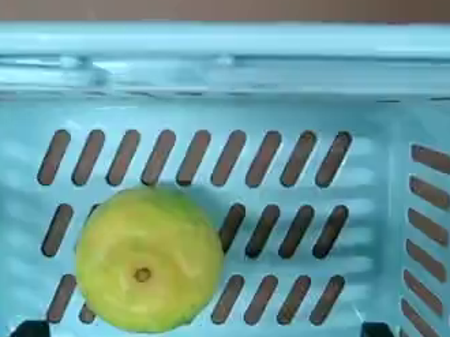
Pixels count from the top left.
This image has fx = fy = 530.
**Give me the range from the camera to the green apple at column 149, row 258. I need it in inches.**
10.8 in

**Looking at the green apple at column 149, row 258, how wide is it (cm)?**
7.9 cm

